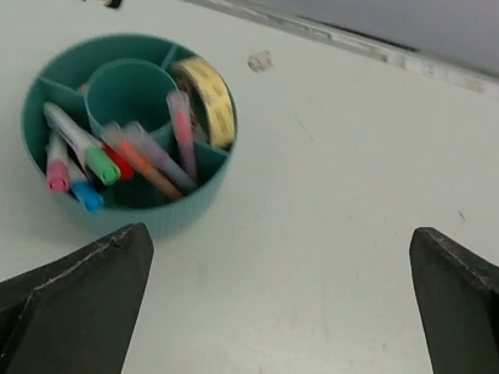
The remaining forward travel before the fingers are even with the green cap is 10.5 cm.
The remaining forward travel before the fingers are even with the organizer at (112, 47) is 23.2 cm.
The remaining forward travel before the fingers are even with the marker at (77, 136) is 13.8 cm.
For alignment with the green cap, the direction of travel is left.
